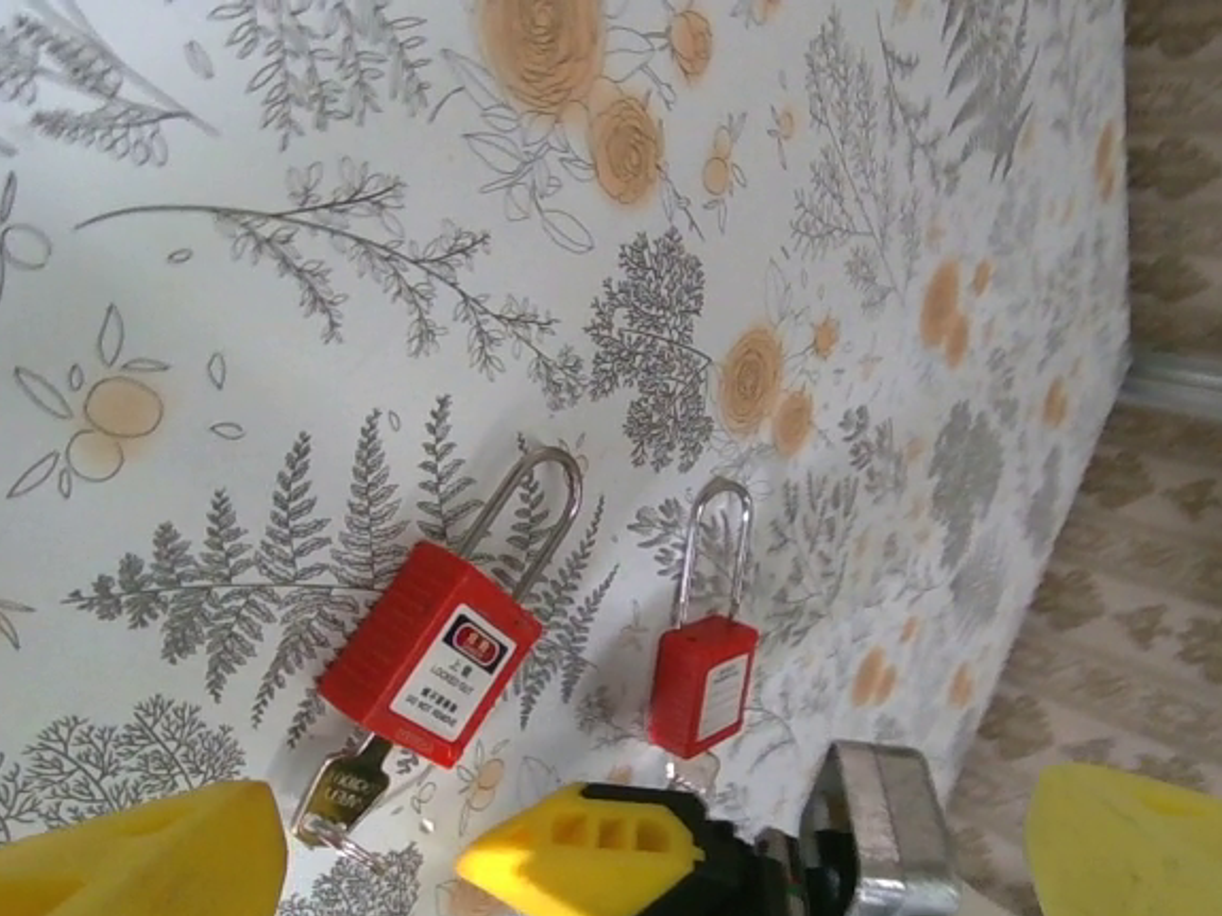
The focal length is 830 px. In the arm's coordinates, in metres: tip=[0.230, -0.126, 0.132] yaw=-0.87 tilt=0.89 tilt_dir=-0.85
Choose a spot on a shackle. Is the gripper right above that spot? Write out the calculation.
Shackle: at (523, 502)
Going straight down, the gripper lands at: (175, 530)
Error right in the picture ≈ 0.091 m
Error up in the picture ≈ -0.026 m, after correcting for the viewing angle (in raw pixels, the point is above the landing spot)
Picture right, in the arm's axes = (cos(yaw), sin(yaw)) = (cos(-0.87), sin(-0.87)) = (0.645, -0.764)
Picture up, in the arm's axes = (-sin(yaw), cos(yaw)) = (0.764, 0.645)
Move = error right × picture right + error up × picture up = 0.091 × (0.645, -0.764) + (-0.026) × (0.764, 0.645) = (0.039, -0.086) m
Target = tip + move = (0.230, -0.126) + (0.039, -0.086) = (0.269, -0.212) m
Length of the move = √(0.039² + (-0.086)²) = 0.094 m
Lined up (within 0.02 m)? 0.094 ≥ 0.02, so no
